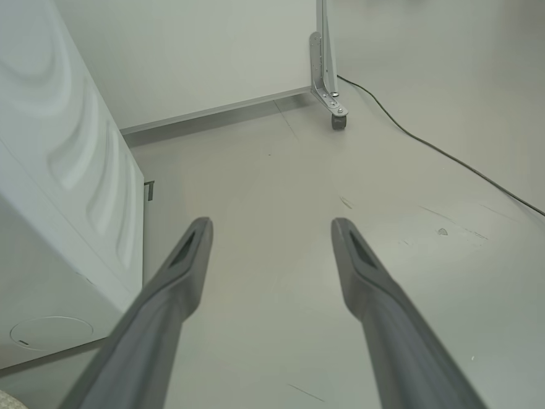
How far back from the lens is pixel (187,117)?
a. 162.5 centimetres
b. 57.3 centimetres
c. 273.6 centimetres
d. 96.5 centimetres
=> d
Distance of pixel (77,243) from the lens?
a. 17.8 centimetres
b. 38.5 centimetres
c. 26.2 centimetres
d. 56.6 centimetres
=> b
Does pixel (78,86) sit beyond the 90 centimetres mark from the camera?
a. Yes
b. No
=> b
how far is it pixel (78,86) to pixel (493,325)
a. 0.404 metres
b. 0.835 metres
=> b
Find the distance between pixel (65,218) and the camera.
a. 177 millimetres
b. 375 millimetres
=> b
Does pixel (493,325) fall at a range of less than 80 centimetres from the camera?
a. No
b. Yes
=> b
